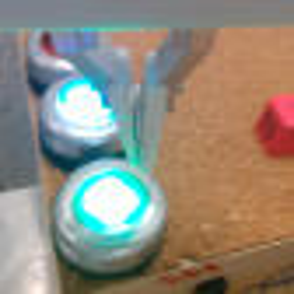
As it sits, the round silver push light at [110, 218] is four centimetres tall.
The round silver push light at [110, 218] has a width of six centimetres.
